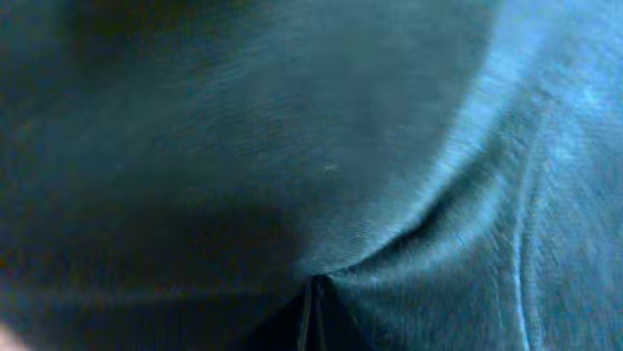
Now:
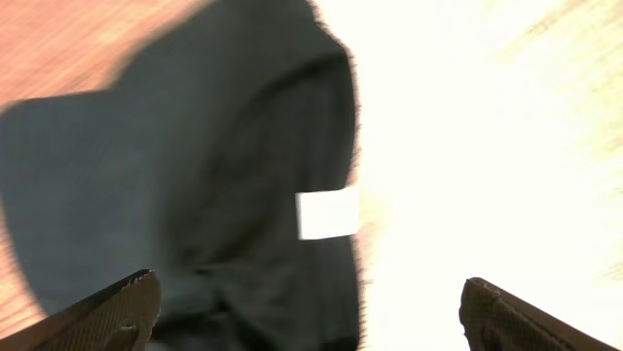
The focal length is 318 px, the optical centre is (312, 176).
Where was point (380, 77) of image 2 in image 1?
out of view
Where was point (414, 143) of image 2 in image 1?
out of view
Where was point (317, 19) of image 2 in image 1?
out of view
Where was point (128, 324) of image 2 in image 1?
on the gripper
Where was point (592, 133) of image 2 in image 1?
out of view
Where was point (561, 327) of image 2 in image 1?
on the gripper
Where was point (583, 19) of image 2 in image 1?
out of view
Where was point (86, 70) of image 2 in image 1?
out of view
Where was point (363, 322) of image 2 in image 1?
out of view
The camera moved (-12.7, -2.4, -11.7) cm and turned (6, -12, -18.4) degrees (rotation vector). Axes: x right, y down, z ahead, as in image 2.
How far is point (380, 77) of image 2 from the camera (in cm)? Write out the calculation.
In image 1: out of view, so can't triangulate
Depth: about 19.0 cm
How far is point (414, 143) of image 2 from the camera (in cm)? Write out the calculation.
In image 1: out of view, so can't triangulate
Depth: about 19.8 cm
